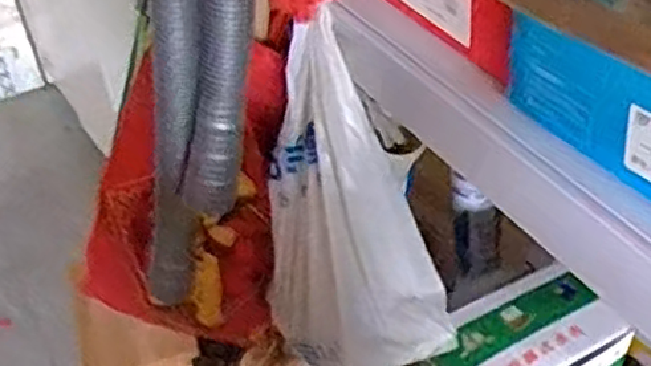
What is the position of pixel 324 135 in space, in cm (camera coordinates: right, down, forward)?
(-0.1, -3.6, 65.1)

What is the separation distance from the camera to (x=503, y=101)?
1.699 ft

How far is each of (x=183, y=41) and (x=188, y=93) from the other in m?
0.039

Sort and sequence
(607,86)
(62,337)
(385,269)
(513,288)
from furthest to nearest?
1. (62,337)
2. (513,288)
3. (385,269)
4. (607,86)

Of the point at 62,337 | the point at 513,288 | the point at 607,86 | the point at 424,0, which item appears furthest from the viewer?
the point at 62,337

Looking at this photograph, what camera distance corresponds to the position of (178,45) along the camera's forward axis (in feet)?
1.863

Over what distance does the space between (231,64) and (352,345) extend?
0.839 ft

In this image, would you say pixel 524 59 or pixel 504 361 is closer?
pixel 524 59

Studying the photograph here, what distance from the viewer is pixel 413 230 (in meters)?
0.686

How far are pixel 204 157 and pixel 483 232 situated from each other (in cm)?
44.3

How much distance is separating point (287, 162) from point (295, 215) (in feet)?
0.155

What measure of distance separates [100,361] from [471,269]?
71.9 cm

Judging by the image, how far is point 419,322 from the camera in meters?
0.687

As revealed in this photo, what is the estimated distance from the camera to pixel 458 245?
0.933 metres

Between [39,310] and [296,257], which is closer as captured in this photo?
[296,257]

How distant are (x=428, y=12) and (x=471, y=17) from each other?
4.8 cm

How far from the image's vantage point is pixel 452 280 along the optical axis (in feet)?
3.109

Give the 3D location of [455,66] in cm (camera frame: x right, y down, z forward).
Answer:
(8.4, -7.5, 54.2)

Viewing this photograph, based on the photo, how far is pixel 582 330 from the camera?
705 mm

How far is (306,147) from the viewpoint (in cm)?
65.8

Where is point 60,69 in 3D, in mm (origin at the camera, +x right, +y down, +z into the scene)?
(-814, -348, 2611)

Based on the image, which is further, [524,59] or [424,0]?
[424,0]

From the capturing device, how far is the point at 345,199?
66.2 centimetres
